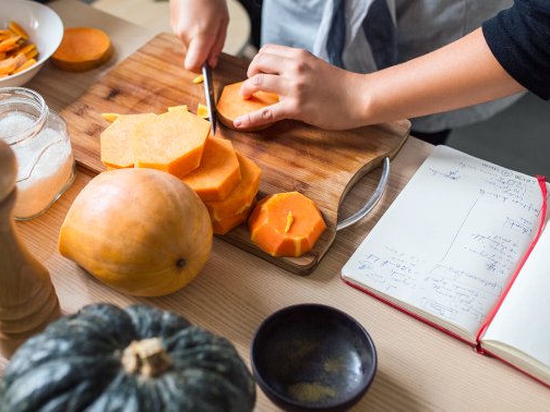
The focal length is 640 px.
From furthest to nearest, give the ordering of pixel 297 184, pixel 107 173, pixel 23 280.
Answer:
pixel 297 184, pixel 107 173, pixel 23 280

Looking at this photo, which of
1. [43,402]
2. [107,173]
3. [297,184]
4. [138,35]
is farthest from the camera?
[138,35]

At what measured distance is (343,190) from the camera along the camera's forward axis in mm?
1004

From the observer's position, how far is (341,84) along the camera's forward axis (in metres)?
1.09

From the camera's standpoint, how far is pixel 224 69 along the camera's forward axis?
1235mm

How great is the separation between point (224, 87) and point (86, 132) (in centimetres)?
26

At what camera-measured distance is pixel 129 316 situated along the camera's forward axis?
64 cm

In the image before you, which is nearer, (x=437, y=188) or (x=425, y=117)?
(x=437, y=188)

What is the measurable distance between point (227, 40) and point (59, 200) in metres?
0.88

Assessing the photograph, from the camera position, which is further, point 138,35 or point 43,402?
point 138,35

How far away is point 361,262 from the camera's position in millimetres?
913

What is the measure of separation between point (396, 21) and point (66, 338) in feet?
3.16

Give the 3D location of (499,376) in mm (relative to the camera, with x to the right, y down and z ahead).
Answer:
(274, 209, 808)

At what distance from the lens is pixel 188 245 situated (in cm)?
80

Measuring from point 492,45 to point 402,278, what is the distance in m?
0.40

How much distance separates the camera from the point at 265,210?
3.06 ft

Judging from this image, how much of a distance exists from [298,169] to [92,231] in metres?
0.37

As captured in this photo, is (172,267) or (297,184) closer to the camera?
(172,267)

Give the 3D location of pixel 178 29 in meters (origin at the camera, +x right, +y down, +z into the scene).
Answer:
(-0.19, -0.35, 1.26)

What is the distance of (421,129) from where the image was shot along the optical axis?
55.7 inches

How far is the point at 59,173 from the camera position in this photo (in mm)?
950

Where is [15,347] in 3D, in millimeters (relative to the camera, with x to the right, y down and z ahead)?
(-309, 169, 750)

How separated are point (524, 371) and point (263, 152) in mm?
505
